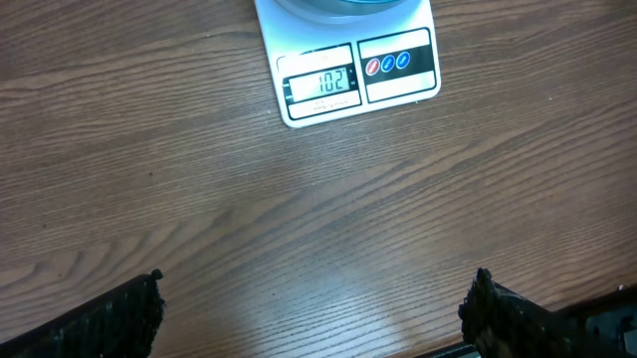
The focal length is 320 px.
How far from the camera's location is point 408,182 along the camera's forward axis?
324mm

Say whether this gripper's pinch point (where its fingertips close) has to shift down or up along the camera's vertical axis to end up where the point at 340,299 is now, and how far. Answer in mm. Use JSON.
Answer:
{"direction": "down", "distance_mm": 89}

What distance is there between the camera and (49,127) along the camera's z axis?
0.941 feet

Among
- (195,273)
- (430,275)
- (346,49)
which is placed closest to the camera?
(346,49)

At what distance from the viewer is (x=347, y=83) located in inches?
11.52

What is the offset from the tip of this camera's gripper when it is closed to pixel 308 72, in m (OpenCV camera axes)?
(-0.009, -0.129, 0.191)

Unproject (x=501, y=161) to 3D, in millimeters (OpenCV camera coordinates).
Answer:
(187, -18, 332)

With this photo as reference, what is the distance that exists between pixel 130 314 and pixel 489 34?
367 mm

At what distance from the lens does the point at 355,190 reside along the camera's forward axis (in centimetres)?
32.0

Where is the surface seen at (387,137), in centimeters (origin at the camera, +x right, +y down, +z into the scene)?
(6.7, -4.1, 31.8)

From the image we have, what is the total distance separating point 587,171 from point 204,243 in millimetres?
405

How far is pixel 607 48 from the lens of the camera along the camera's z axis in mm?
332

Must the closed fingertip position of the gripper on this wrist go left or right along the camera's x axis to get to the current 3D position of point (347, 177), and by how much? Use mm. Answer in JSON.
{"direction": "right", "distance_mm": 28}

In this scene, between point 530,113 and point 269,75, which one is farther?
point 530,113

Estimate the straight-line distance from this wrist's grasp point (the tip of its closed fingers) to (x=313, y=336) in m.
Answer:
0.267

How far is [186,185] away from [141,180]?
0.133 ft

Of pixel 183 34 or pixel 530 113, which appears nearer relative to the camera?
pixel 183 34

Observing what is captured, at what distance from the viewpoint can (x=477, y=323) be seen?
0.314 ft

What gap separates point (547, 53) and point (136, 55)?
399 millimetres

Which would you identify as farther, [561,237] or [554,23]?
[561,237]

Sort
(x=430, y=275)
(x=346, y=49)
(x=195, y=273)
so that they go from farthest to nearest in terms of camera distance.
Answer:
(x=430, y=275), (x=195, y=273), (x=346, y=49)

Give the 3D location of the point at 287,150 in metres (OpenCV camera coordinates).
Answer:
(-0.031, -0.028, 0.310)

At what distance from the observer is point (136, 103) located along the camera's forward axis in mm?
293

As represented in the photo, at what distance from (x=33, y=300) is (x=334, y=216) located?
0.964ft

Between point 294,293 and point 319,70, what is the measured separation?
21.7 centimetres

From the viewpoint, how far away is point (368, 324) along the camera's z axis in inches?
13.18

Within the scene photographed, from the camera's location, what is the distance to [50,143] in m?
0.288
